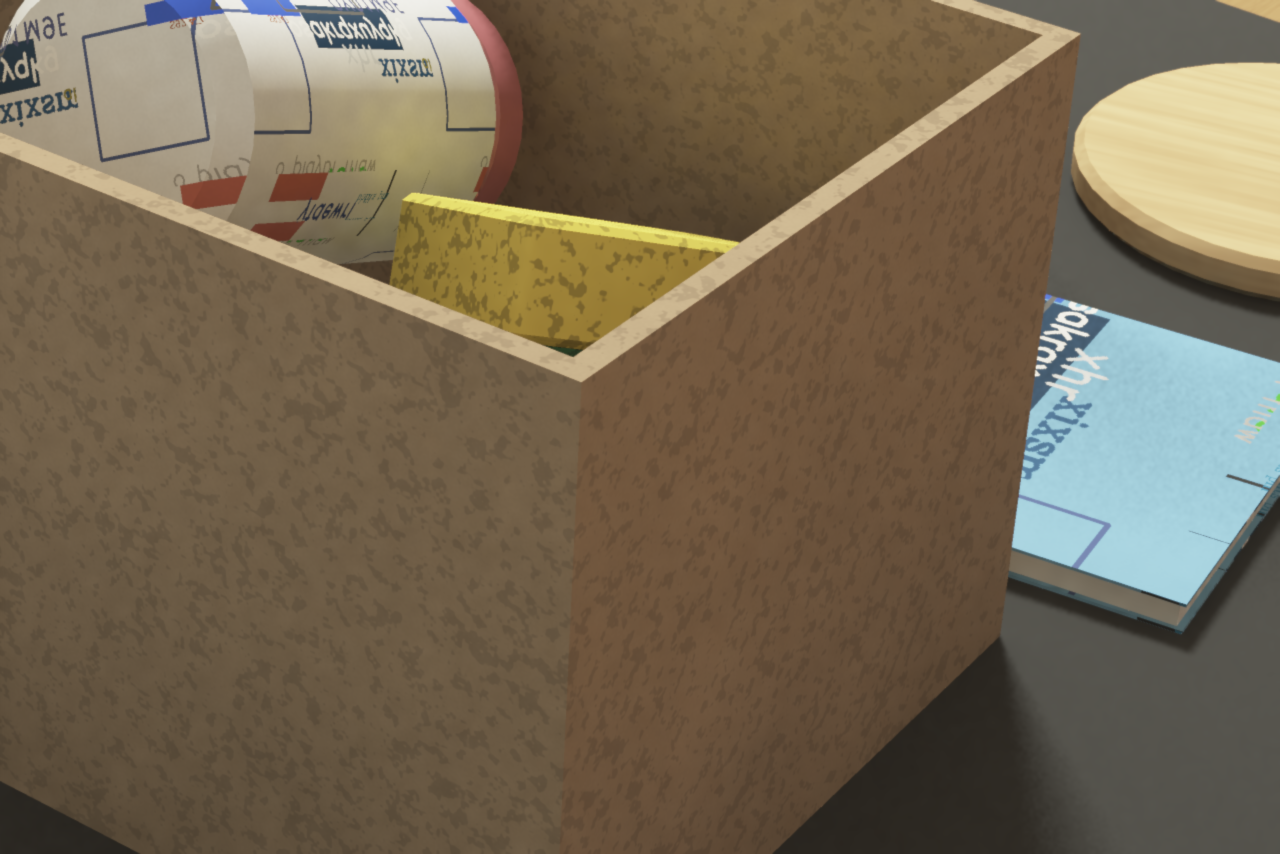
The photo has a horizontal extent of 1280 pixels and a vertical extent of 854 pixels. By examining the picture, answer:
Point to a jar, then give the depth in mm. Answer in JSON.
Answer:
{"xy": [272, 107], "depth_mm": 692}

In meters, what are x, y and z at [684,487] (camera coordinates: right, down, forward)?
(0.009, 0.012, 0.637)

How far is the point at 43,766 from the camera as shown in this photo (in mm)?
736

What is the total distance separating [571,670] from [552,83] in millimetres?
240

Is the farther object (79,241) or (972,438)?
(972,438)

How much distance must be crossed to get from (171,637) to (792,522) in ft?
0.449

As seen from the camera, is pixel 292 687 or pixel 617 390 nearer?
pixel 617 390

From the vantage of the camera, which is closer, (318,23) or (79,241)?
(79,241)

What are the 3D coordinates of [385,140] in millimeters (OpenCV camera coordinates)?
(-59, -66, 733)

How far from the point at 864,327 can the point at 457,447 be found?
11.3 cm

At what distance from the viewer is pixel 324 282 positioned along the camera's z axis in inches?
24.19

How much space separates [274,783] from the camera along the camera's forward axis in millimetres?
689

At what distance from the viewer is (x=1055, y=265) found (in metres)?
0.992

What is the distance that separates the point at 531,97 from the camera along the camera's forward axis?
2.707 feet

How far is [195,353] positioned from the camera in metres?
0.645

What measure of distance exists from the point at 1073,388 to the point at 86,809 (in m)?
0.323

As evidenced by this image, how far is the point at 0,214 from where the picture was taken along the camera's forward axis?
0.661m

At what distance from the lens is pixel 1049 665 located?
2.655 ft
